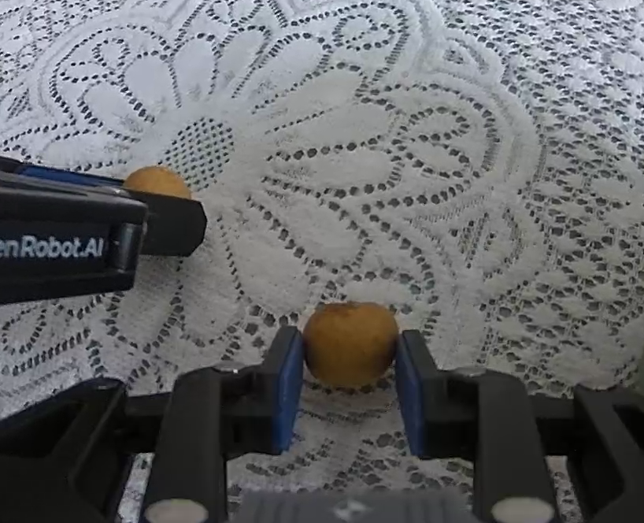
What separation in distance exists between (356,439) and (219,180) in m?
0.108

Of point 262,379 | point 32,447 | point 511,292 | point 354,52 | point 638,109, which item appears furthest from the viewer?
point 354,52

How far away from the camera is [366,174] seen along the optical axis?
0.213 metres

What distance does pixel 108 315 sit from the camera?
0.652 ft

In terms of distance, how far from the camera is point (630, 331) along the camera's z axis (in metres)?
0.173

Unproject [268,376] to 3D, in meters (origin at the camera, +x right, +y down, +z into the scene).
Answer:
(-0.009, 0.020, 0.103)

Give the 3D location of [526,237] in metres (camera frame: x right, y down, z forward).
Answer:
(0.070, -0.007, 0.194)

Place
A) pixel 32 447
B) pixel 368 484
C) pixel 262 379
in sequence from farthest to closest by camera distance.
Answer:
pixel 368 484, pixel 262 379, pixel 32 447

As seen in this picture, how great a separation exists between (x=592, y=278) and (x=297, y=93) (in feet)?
0.449

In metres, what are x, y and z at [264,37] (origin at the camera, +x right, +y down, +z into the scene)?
(-0.027, -0.101, 0.253)

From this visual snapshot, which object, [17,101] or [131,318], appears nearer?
[131,318]

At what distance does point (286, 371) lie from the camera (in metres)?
0.109

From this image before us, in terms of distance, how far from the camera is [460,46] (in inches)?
9.42

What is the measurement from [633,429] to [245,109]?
0.639 feet

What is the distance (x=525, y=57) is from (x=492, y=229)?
0.296ft

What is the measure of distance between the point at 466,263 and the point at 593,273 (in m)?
0.044

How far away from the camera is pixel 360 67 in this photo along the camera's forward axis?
0.788 feet

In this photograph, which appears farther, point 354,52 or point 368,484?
point 354,52

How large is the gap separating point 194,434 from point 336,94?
184 mm

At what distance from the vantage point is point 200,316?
0.195 meters

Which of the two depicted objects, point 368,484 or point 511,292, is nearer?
point 368,484

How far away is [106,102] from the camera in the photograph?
0.813 ft

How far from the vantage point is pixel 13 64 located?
0.272 meters
